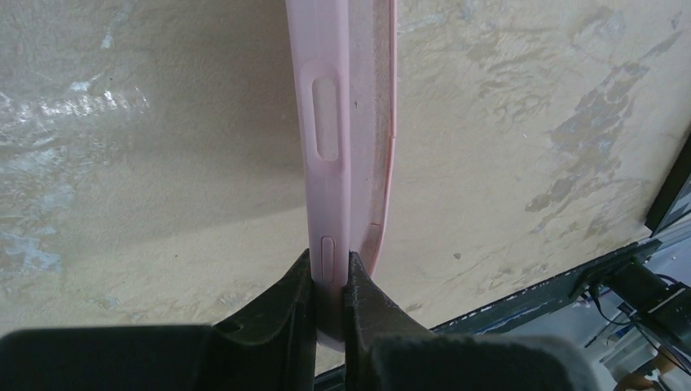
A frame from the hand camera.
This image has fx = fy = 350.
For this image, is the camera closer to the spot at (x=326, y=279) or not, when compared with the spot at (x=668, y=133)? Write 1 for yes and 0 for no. 1
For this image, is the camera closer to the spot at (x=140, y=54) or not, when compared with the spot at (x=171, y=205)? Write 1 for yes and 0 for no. 1
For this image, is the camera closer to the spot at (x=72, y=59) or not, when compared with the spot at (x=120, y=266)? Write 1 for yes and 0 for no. 1
